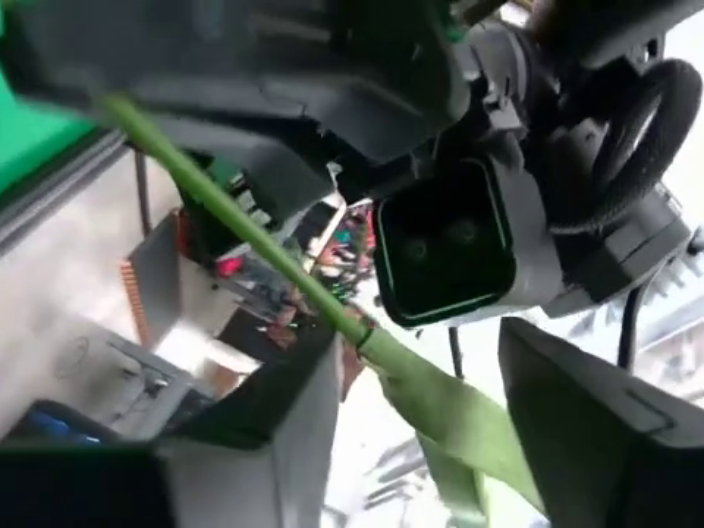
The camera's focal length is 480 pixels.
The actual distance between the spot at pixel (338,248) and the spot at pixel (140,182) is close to 5.5 feet.
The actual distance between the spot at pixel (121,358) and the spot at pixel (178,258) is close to 2.5 feet.
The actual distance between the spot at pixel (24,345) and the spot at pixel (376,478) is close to 10.7 feet.
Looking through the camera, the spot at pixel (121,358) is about 10.4 feet away.
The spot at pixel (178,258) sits 10.4 feet from the camera.
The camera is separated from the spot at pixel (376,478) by 14.4 feet.
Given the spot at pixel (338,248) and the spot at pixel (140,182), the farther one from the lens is the spot at pixel (338,248).
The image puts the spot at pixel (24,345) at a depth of 6.9 feet.
